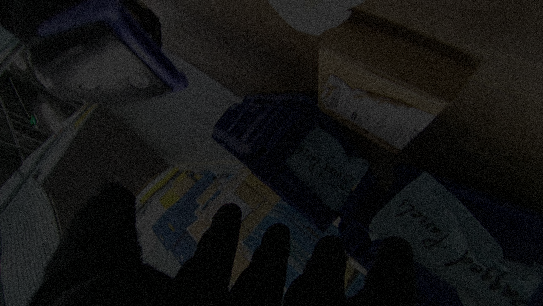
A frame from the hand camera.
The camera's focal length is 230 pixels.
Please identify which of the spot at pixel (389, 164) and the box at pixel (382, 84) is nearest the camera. The box at pixel (382, 84).
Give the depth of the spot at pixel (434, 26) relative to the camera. About 150 millimetres.
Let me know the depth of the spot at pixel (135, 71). About 144 millimetres.
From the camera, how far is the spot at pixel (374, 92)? About 195 millimetres.
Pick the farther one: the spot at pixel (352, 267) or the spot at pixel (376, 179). The spot at pixel (352, 267).
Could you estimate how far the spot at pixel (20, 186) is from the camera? About 926 millimetres.
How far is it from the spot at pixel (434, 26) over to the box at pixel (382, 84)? About 46 millimetres.
